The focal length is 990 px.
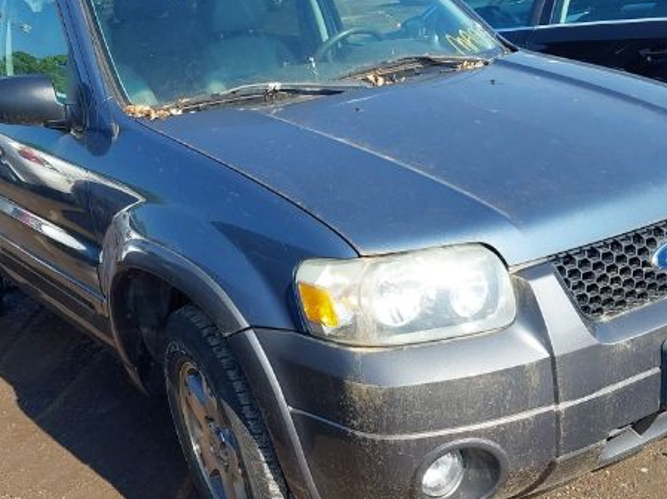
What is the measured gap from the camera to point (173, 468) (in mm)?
3654

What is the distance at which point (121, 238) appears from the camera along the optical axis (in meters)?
3.02

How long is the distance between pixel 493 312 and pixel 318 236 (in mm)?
460

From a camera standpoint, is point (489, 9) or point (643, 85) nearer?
point (643, 85)

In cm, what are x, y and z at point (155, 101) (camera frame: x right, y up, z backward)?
(-59, 49, -326)

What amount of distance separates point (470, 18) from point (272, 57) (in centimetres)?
104

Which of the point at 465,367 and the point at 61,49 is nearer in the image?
the point at 465,367

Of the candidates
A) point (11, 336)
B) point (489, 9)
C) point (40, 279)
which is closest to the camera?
point (40, 279)

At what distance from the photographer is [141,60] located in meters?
3.37

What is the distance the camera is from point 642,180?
2631 mm

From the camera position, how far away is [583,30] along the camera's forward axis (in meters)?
5.82

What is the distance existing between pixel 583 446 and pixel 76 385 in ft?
8.82

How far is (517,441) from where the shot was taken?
239cm

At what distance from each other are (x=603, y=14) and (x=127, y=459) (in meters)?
3.85

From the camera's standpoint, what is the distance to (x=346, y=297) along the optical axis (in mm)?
2325

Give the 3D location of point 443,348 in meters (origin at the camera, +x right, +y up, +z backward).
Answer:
(0.26, -0.23, -2.34)

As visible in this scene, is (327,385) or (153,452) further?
(153,452)

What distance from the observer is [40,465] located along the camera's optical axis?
3827 mm

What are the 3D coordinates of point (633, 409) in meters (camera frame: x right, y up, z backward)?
(0.76, -0.40, -2.49)

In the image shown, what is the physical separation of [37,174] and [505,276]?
1.98 m

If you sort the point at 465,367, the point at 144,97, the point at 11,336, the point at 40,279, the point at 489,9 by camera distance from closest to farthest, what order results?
1. the point at 465,367
2. the point at 144,97
3. the point at 40,279
4. the point at 11,336
5. the point at 489,9

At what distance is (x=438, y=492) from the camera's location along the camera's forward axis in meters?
2.47

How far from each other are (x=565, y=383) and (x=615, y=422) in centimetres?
21
